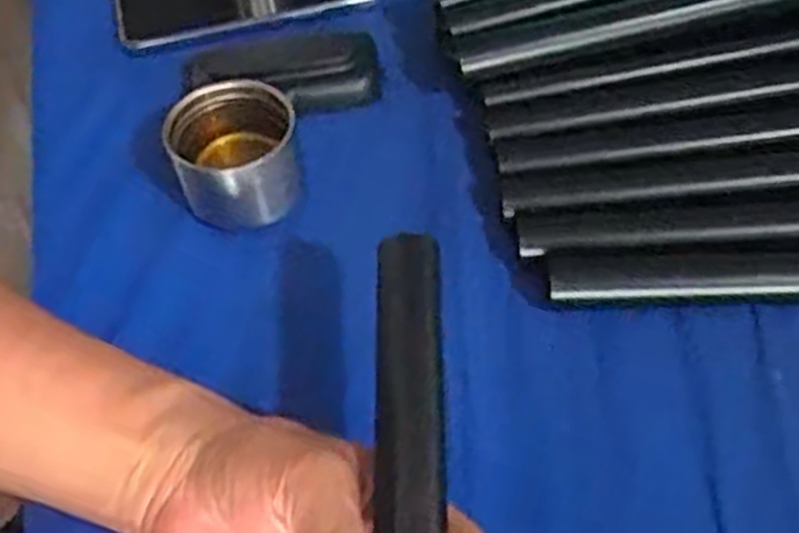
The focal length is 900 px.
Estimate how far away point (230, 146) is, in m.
0.423
